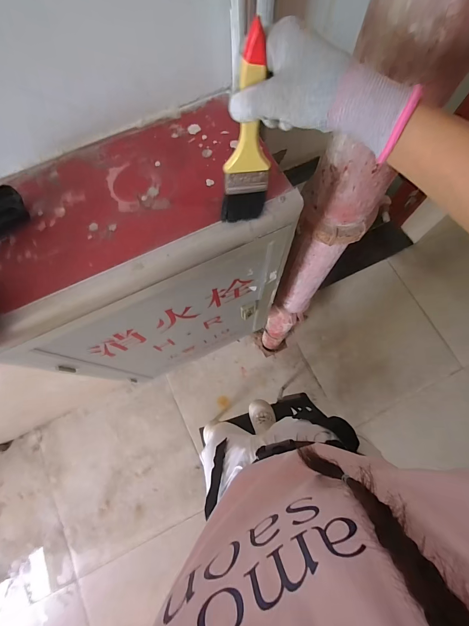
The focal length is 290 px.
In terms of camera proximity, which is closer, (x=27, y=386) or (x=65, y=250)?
(x=65, y=250)

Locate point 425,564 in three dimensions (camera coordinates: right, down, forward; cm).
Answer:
(9.7, 12.7, 14.7)

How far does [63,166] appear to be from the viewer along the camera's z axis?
0.378 metres

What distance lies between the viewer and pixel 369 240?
1643 millimetres

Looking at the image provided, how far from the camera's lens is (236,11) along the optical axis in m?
0.314

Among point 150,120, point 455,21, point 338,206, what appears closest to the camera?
point 455,21

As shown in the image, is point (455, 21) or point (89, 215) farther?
point (89, 215)

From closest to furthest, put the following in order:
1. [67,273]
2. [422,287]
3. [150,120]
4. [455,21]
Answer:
[455,21]
[67,273]
[150,120]
[422,287]

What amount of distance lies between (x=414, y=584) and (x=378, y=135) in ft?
0.883

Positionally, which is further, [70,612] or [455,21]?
[70,612]

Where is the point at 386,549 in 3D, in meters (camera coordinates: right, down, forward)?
(0.084, 0.131, 0.162)

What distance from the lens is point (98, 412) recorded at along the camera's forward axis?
5.169 feet

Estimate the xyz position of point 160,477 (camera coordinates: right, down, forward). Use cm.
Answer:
(-37.8, 83.6, 148.2)

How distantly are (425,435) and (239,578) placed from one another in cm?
175.8

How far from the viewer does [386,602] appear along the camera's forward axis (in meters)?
0.139

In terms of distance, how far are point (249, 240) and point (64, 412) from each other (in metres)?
1.628

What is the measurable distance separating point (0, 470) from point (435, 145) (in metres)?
1.978

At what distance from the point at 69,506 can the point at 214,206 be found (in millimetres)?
1732

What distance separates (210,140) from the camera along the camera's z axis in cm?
38.2

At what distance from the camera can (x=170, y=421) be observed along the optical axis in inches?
62.19

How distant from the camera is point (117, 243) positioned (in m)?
0.351

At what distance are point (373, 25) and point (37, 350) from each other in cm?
49.2

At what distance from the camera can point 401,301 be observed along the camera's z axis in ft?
5.795
